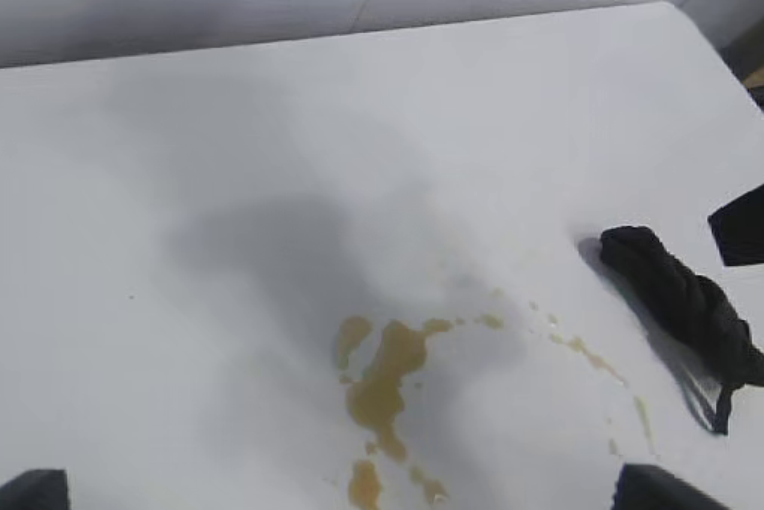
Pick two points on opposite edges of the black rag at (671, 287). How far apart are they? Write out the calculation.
Actual size ≈ 11.2 cm
Opposite edges: (632, 228), (737, 387)
Size in the image = √((737 − 632)² + (387 − 228)²) = 191 px
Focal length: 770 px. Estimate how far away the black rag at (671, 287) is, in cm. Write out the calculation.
Distance = focal length × actual size ÷ size in the image = 770 × 11.2 ÷ 191 = 45.2 cm
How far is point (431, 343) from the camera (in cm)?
40.6
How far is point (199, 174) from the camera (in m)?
0.39
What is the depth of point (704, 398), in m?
0.47
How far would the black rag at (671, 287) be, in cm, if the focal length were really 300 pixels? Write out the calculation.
Distance = focal length × actual size ÷ size in the image = 300 × 11.2 ÷ 191 = 17.6 cm
